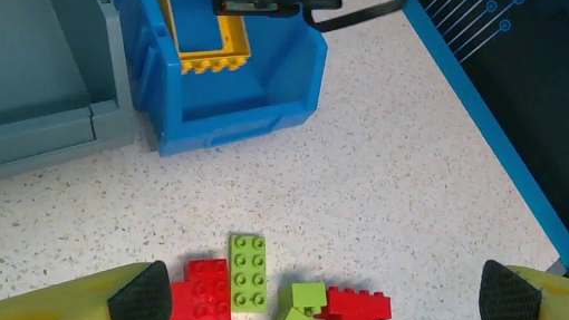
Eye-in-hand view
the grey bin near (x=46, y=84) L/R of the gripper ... Left.
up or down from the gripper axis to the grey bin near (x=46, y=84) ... Down.
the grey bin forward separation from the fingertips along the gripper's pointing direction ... 11.0 in.
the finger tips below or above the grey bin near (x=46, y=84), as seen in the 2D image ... Below.
